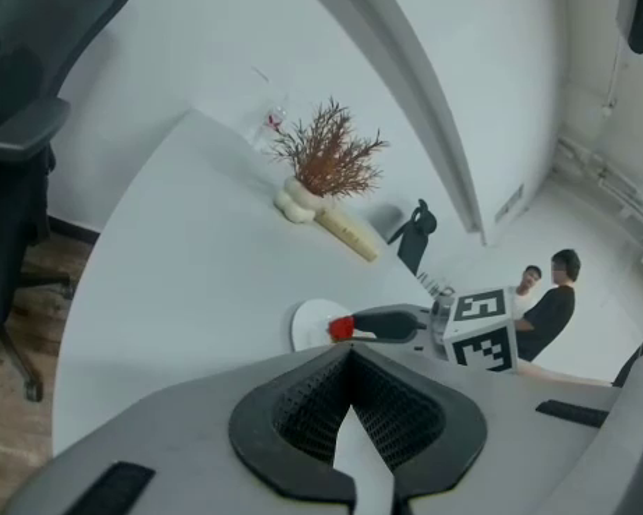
From the camera, how far is the strawberry at (341, 328)?
A. 0.268 metres B. 0.503 metres
A
Between the spot at (511, 330) and the spot at (218, 289), what's closest to the camera?
A. the spot at (511, 330) B. the spot at (218, 289)
A
The spot at (197, 172) and the strawberry at (341, 328): distance?
A. 0.683 metres B. 0.364 metres
B
